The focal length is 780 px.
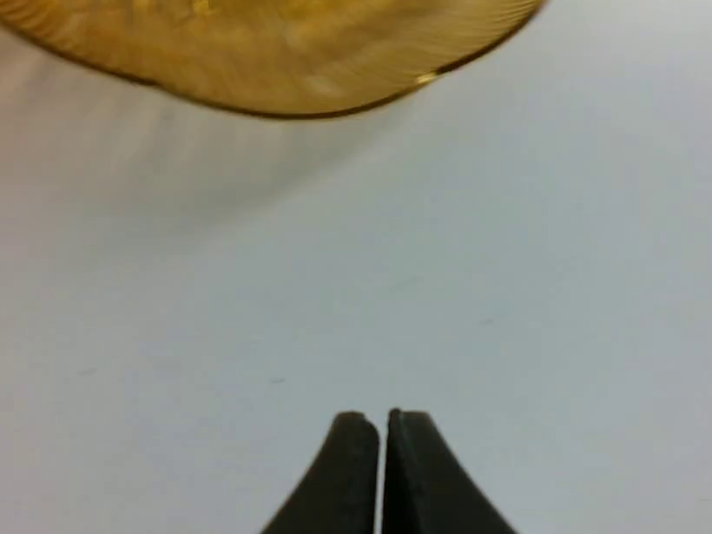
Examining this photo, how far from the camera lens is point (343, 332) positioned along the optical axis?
0.28 m

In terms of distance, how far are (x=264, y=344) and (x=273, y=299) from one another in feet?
0.05

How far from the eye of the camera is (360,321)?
0.28 meters

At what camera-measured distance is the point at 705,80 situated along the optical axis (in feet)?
0.97

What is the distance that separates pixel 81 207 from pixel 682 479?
0.782ft

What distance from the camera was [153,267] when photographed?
0.27 meters

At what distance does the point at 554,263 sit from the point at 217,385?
129mm

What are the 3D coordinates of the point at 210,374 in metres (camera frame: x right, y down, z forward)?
(-0.051, 0.038, 0.275)

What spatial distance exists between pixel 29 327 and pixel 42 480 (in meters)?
0.05

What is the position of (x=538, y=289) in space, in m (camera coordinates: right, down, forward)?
(0.067, 0.008, 0.287)

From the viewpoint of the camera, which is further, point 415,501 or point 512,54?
point 512,54

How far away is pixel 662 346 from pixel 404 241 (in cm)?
10.5

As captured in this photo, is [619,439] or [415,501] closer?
[415,501]

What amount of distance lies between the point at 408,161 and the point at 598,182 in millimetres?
72

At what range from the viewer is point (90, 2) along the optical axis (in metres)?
0.27

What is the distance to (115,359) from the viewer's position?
10.70 inches

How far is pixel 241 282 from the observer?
276mm

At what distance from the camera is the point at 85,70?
0.888 feet

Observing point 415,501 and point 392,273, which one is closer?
point 415,501

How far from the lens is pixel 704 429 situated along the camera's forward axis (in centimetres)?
29.3

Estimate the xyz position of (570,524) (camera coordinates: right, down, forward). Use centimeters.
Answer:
(7.9, 9.4, 28.7)
